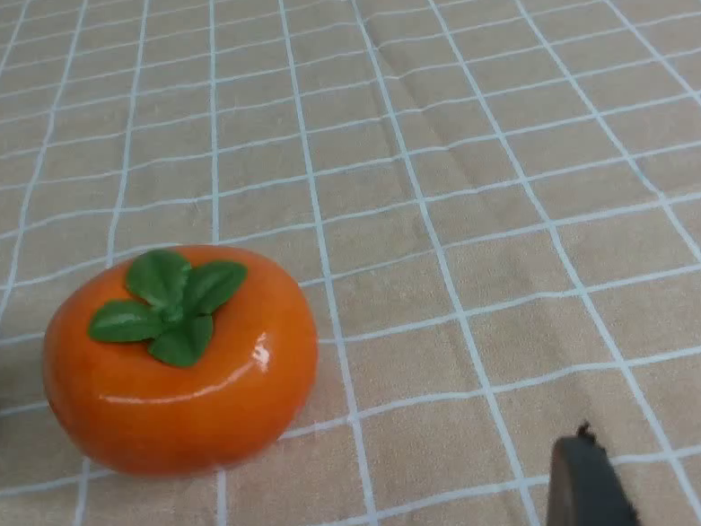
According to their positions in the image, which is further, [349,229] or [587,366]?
[349,229]

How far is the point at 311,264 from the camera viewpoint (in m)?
0.357

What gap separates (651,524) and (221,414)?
13.3cm

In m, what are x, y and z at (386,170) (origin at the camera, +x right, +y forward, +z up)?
(0.018, 0.403, 0.046)

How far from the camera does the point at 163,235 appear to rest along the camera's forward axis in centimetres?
38.9

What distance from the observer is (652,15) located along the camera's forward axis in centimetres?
47.5

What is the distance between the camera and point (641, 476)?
0.253 metres

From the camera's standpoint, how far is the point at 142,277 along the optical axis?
27.0 cm

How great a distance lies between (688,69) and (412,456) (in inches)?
10.74

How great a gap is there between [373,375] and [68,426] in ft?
0.356

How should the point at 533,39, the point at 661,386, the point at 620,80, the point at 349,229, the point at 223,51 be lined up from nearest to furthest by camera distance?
the point at 661,386 < the point at 349,229 < the point at 620,80 < the point at 533,39 < the point at 223,51

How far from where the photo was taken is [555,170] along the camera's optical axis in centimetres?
38.0

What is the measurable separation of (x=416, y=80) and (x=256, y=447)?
0.272 metres

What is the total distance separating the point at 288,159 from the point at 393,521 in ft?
0.728

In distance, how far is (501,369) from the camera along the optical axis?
0.967 feet

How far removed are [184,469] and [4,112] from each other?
349 mm

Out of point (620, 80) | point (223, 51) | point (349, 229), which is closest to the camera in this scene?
point (349, 229)

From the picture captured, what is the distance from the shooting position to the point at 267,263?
278 millimetres

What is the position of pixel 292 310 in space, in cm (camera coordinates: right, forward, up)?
(-1.9, 26.4, -1.5)

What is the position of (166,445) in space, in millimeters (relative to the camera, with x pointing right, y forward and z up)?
(-55, 243, -55)

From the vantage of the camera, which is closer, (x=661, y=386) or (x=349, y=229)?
(x=661, y=386)

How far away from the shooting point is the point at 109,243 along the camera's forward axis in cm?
39.1

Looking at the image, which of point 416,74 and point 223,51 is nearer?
point 416,74
